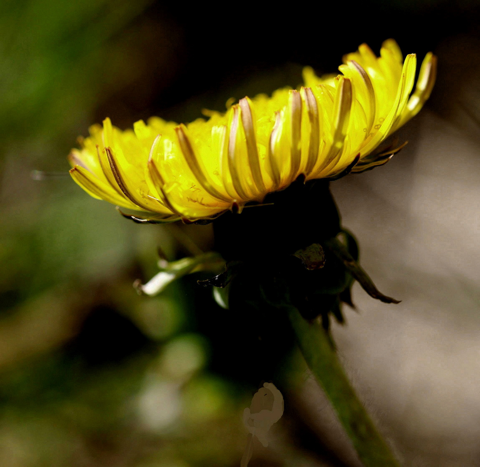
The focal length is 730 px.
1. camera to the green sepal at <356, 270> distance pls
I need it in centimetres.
8.1 cm.
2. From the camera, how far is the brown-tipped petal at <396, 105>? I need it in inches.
2.9 in.
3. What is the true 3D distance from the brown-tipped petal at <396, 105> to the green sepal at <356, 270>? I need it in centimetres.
1.9 cm.
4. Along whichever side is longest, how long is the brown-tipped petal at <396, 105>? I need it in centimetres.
1.2 cm.
